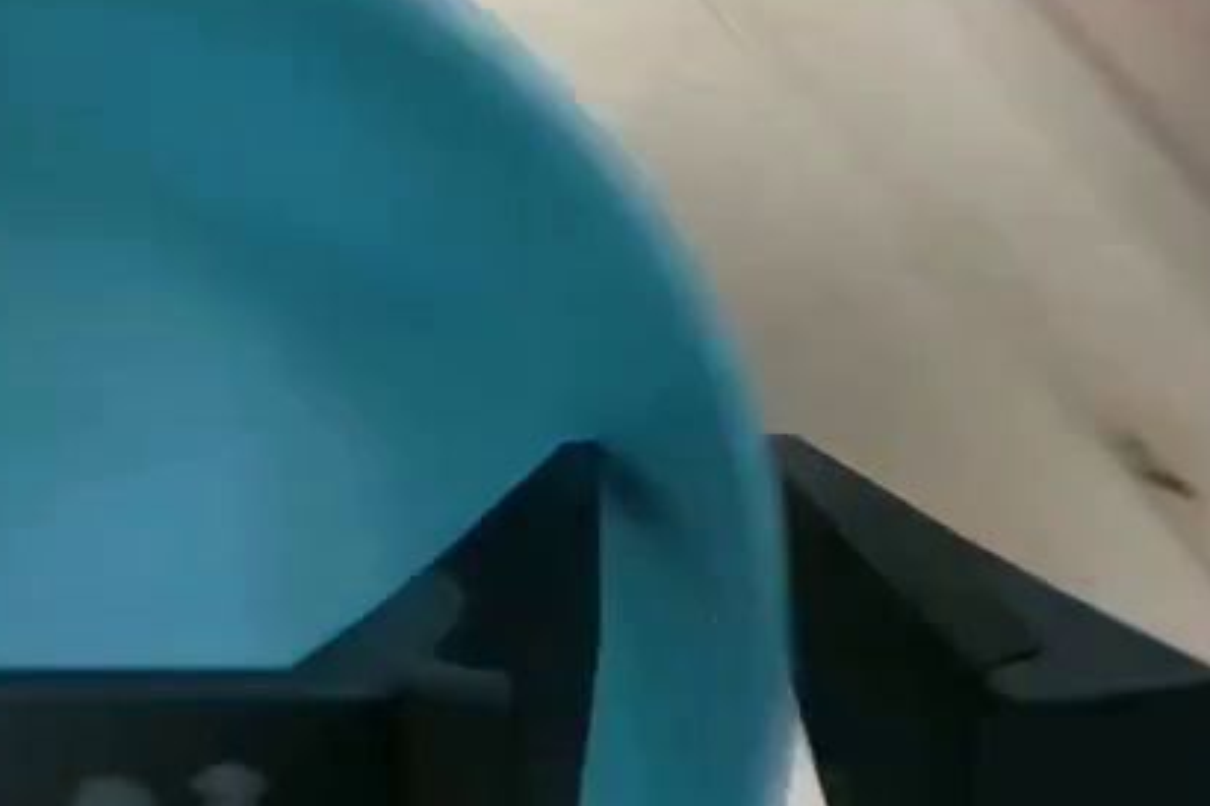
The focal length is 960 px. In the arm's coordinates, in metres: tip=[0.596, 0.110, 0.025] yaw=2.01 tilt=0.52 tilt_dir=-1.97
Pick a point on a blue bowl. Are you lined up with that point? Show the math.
Blue bowl: pixel (157, 270)
Where the gripper would land: (672, 480)
Offset right in the picture ≈ -0.071 m
Offset up in the picture ≈ 0.027 m
Picture right, in the arm's axes = (cos(yaw), sin(yaw)) = (cos(2.01), sin(2.01)) = (-0.425, 0.905)
Picture up, in the arm's axes = (-sin(yaw), cos(yaw)) = (-0.905, -0.425)
Move = offset right * picture right + offset up * picture up = -0.071 * (-0.425, 0.905) + 0.027 * (-0.905, -0.425) = (0.006, -0.076) m
Target = tip + move = (0.596, 0.110) + (0.006, -0.076) = (0.602, 0.034) m
Length of the move = sqrt(0.006^2 + (-0.076)^2) = 0.076 m
Lined up (within 0.02 m)? 0.076 >= 0.02, so no
